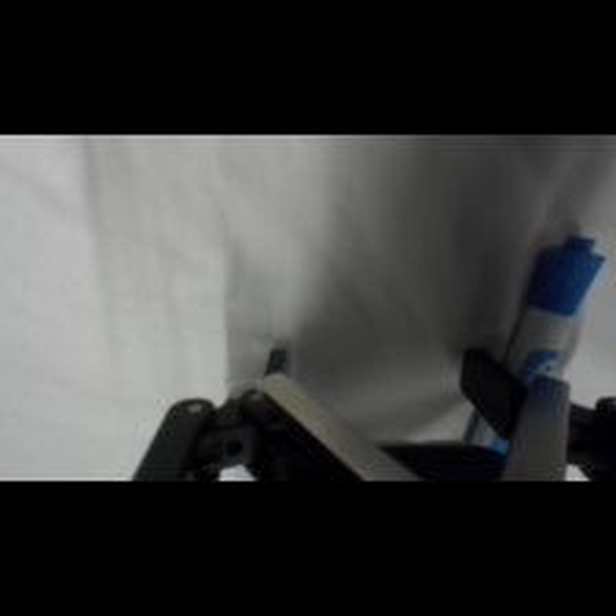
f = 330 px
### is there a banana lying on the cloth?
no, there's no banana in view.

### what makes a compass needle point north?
it lines up with the earth's magnetic field.

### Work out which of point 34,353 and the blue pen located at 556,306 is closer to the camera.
blue pen located at 556,306

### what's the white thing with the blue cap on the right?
it looks like a marker pen.

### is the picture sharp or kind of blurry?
it's kind of blurry, with soft edges throughout.

